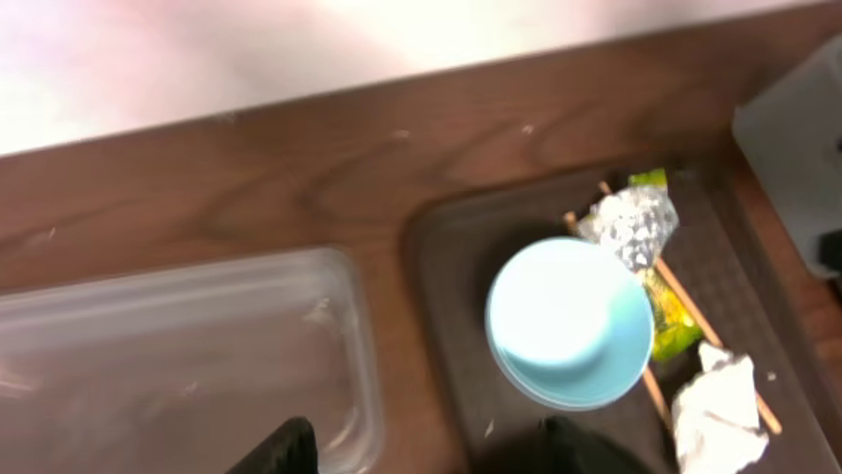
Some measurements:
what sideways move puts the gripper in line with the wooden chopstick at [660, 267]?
right by 19.4 cm

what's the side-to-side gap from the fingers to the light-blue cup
right by 11.2 cm

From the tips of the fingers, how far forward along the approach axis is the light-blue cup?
26.2 cm

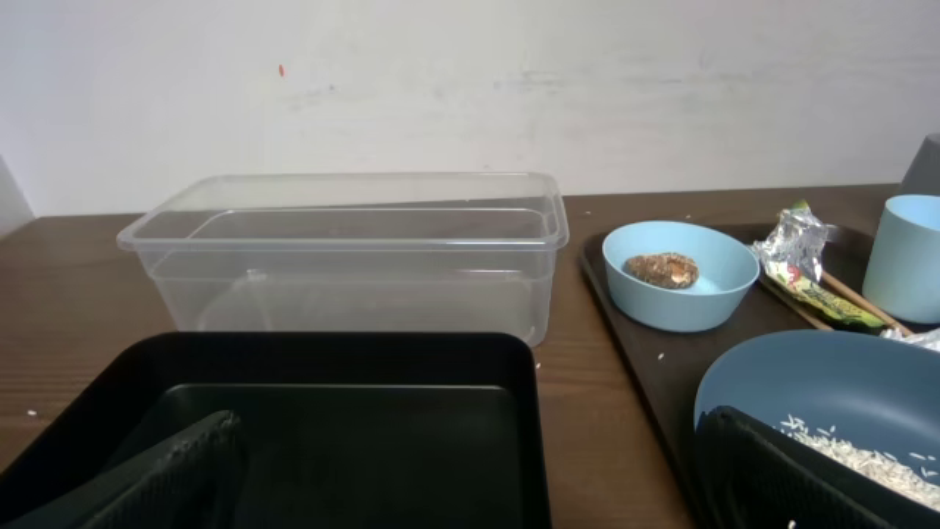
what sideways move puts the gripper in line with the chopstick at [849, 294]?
right by 31.9 cm

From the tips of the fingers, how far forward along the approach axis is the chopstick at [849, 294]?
27.9 cm

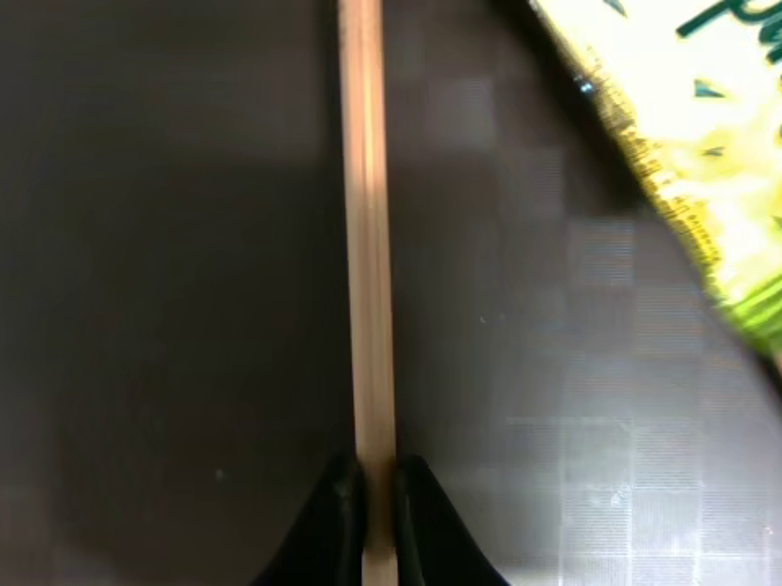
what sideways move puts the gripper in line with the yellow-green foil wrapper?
right by 5.2 cm

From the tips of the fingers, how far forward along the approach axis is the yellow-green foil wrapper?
0.8 cm

